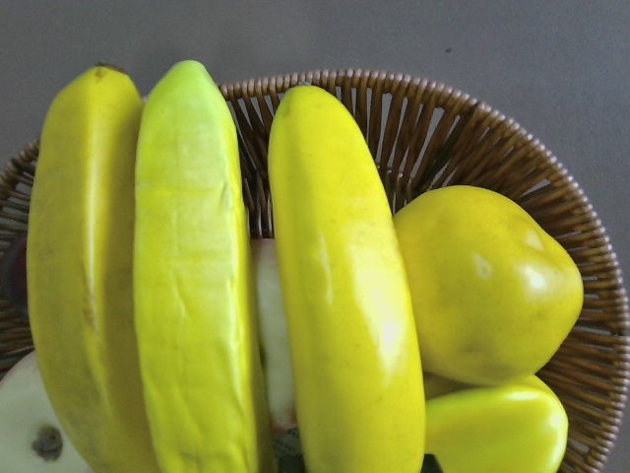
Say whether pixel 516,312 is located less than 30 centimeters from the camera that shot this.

yes

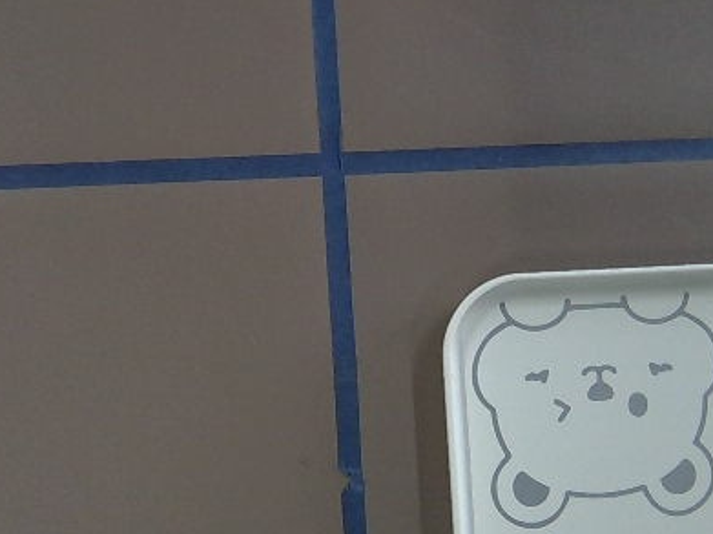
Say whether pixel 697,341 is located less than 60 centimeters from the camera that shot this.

yes

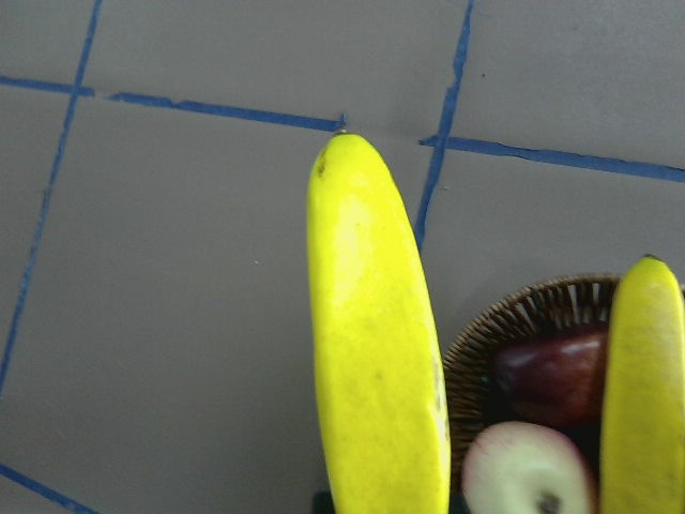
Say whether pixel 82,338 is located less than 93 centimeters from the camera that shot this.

yes

